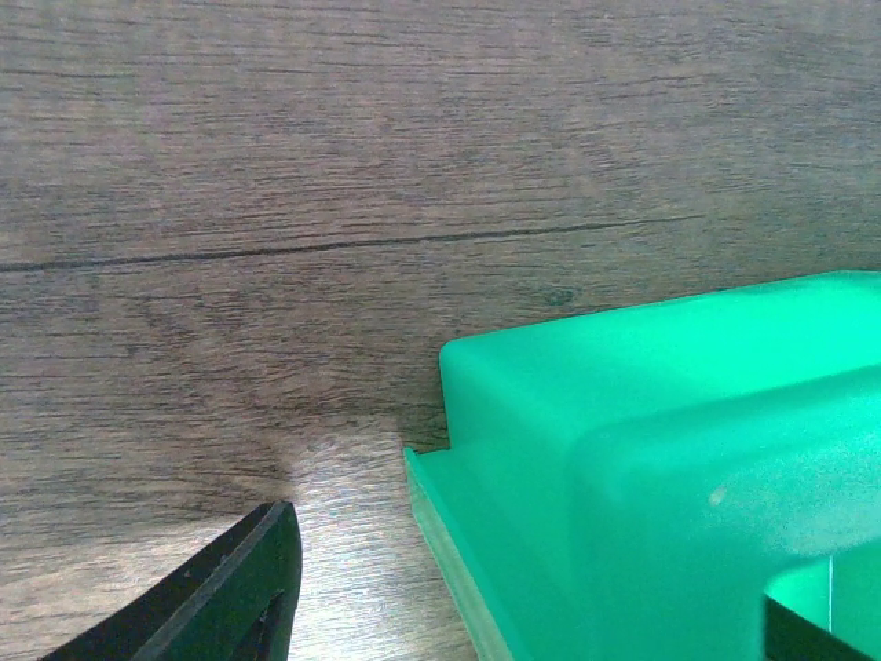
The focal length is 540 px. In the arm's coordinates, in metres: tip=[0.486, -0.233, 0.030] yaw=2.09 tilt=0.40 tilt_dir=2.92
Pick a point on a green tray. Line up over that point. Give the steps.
Green tray: at (655, 467)
Where the gripper would land: (449, 531)
Offset right in the image ≈ 0.007 m
Offset up in the image ≈ 0.028 m
Image right, in the arm's axes = (cos(yaw), sin(yaw)) = (cos(2.09), sin(2.09)) = (-0.496, 0.868)
Image up, in the arm's axes = (-sin(yaw), cos(yaw)) = (-0.868, -0.496)
Move = offset right · image right + offset up · image up = 0.007 · (-0.496, 0.868) + 0.028 · (-0.868, -0.496) = (-0.028, -0.008) m
Target = tip + move = (0.486, -0.233) + (-0.028, -0.008) = (0.458, -0.241) m
Length of the move = √((-0.028)² + (-0.008)²) = 0.029 m
Lined up before the move (within 0.02 m)? 0.029 ≥ 0.02, so no
